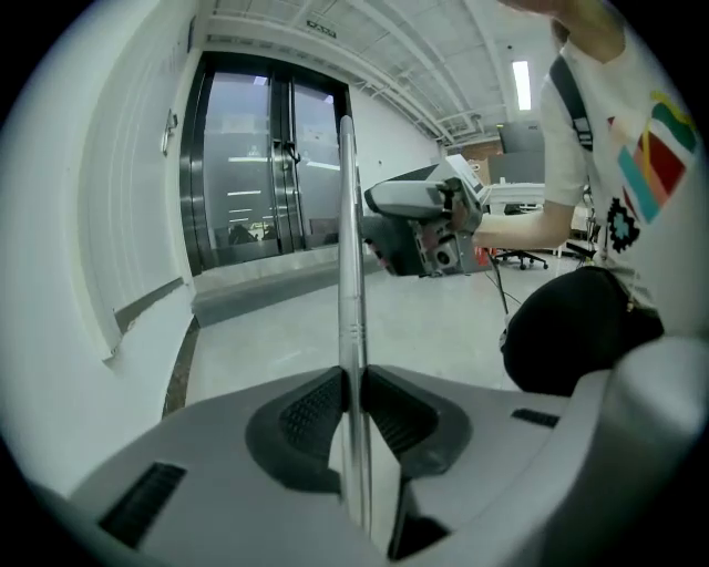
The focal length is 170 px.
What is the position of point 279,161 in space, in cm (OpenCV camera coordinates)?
(-83.6, -135.9, 151.5)

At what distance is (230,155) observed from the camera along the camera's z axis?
1.184 meters

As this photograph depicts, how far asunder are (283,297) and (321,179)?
1.591 meters

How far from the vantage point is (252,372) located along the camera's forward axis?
544 mm

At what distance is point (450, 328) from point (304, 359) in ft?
2.185

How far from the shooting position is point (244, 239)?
57.99 inches

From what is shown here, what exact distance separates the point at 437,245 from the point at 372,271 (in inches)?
70.67

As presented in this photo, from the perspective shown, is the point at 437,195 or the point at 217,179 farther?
the point at 217,179

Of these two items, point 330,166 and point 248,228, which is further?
point 330,166

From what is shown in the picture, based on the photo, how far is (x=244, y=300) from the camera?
3.576 feet

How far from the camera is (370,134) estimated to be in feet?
7.144

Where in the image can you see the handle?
[348,220]

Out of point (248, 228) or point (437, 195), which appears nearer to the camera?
point (437, 195)

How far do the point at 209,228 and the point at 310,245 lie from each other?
1110 mm

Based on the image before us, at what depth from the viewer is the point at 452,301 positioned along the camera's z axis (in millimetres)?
996

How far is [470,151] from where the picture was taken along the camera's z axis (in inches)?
128.02

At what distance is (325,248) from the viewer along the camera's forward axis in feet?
6.405

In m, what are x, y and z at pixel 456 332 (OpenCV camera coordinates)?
(0.461, 0.225, 0.671)
